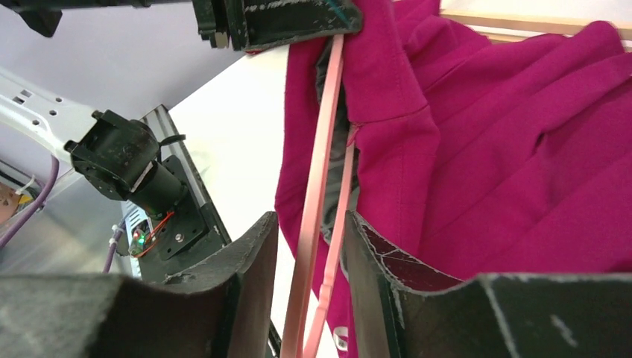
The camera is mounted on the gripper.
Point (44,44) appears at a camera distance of 21.6 in.
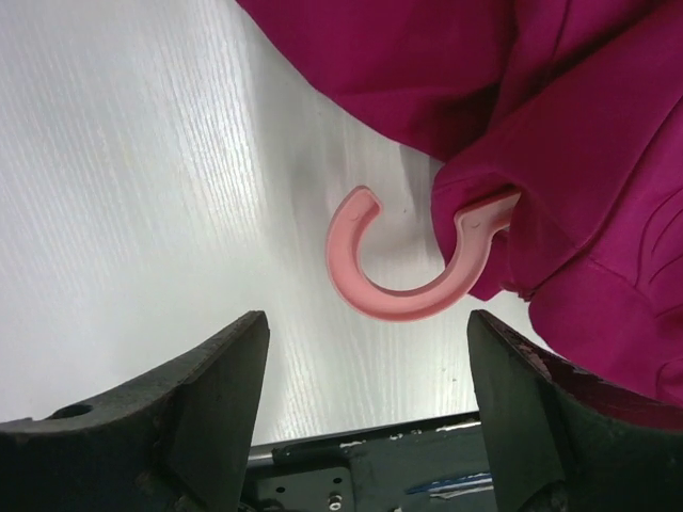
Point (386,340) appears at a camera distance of 11.1 in.
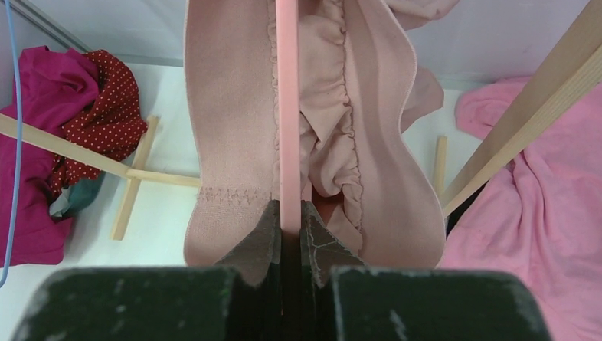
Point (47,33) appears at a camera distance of 30.2 in.
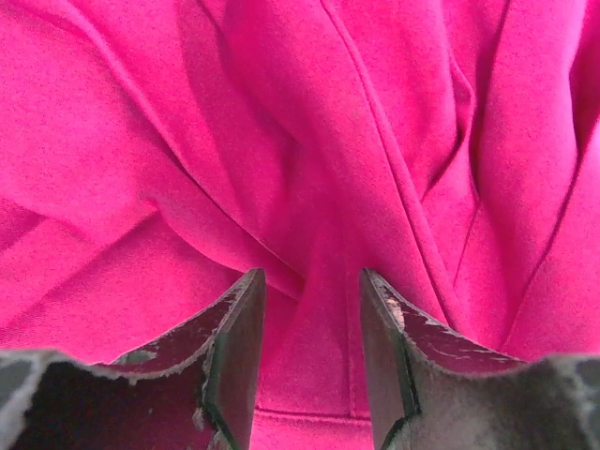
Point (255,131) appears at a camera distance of 6.4 in.
